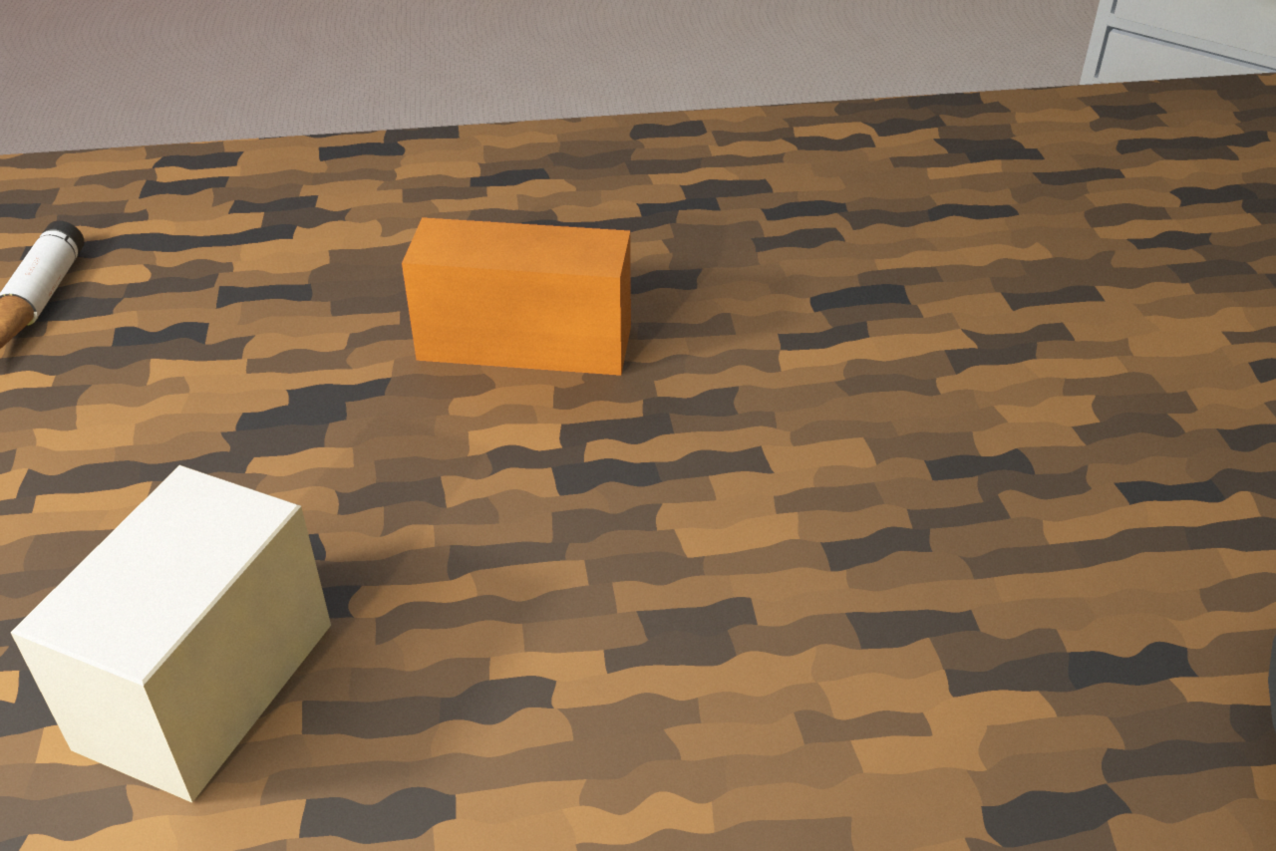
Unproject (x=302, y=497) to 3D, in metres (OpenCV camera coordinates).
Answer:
(-0.117, 0.025, 0.449)

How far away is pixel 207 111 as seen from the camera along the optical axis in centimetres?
205.8

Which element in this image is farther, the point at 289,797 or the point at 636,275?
the point at 636,275

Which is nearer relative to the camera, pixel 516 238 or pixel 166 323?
pixel 516 238

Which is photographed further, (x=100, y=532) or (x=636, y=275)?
(x=636, y=275)

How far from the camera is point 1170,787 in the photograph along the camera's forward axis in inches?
14.27

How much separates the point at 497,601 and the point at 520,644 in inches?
0.76

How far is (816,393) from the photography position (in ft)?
1.61

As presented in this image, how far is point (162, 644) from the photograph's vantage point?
0.33 meters

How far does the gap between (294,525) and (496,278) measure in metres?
0.14

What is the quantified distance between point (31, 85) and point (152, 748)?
2082 millimetres

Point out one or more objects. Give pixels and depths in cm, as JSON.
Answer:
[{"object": "block", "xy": [519, 295], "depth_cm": 47.8}]

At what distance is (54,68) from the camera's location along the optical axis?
2170 millimetres

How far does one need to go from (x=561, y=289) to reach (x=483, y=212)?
0.13 metres

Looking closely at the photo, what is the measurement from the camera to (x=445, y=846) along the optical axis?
0.35 metres

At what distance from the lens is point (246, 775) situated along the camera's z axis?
0.37 meters

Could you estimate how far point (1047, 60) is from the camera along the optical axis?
2183mm

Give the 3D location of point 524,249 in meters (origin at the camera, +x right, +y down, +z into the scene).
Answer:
(-0.042, -0.066, 0.481)
